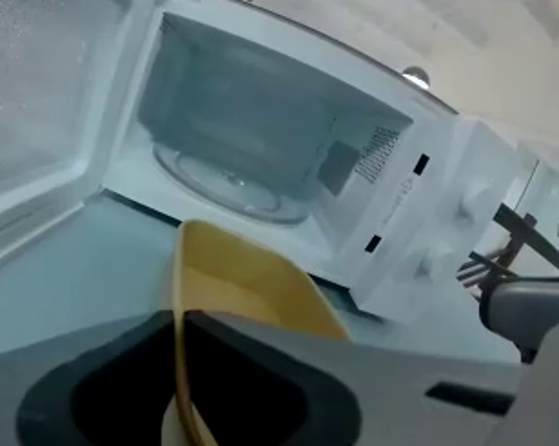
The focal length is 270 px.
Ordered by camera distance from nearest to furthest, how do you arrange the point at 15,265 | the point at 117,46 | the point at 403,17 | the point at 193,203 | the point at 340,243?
the point at 15,265, the point at 117,46, the point at 193,203, the point at 340,243, the point at 403,17

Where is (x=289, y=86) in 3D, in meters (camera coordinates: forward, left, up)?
(0.476, -0.030, 0.246)

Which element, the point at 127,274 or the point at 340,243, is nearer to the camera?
the point at 127,274

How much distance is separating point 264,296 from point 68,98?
218 mm

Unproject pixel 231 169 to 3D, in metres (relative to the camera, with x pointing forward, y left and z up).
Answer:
(0.455, 0.078, 0.090)

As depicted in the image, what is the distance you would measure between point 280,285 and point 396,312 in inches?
8.45

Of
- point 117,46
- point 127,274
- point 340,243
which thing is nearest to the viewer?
point 117,46

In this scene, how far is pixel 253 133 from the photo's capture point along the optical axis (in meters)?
0.515

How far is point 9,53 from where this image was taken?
0.078 m

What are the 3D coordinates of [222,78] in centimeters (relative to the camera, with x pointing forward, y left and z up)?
(45.3, 9.1, 26.4)

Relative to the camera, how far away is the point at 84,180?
212 mm

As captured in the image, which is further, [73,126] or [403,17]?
[403,17]

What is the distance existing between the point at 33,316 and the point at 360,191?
0.353m

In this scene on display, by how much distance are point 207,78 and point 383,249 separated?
1.302ft

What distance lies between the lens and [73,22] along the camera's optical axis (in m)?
0.112

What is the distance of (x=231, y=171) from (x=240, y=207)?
0.439 ft

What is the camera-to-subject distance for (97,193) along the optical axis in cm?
25.6

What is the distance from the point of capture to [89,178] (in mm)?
222

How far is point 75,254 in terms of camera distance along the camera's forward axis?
0.623 ft

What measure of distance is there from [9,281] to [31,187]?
74 mm

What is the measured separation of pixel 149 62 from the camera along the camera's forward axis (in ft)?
0.729

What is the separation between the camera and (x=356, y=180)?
36.8 cm
